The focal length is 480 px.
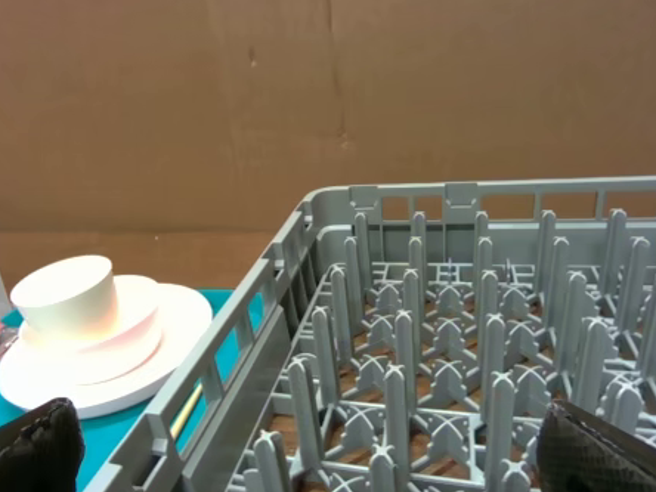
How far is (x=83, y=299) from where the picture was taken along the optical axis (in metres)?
0.355

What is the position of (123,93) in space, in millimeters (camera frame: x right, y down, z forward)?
(-278, -207, 638)

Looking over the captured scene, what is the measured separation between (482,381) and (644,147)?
34.8 centimetres

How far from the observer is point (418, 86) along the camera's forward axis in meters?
0.543

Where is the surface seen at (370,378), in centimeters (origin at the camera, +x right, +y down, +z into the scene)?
(3.0, 9.5, 34.3)

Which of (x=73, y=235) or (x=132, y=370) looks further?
(x=73, y=235)

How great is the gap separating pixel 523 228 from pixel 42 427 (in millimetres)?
447

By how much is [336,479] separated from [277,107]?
0.448m

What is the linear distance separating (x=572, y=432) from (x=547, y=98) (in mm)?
508

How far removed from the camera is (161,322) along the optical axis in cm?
41.7

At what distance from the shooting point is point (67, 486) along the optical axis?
8.9cm

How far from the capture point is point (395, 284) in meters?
0.464

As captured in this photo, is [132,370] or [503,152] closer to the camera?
[132,370]

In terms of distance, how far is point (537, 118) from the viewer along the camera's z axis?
52.8 cm

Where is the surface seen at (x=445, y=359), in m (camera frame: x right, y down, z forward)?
(0.092, 0.089, 0.380)

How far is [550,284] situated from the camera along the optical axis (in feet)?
1.278

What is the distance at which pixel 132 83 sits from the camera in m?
0.628

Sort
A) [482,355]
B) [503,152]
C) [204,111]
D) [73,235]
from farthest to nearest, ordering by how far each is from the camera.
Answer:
[73,235] → [204,111] → [503,152] → [482,355]

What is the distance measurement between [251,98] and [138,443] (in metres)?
0.471

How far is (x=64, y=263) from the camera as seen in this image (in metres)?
0.404

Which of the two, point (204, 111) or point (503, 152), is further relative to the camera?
point (204, 111)

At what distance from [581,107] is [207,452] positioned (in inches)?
19.38

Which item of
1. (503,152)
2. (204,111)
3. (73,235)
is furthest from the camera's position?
(73,235)
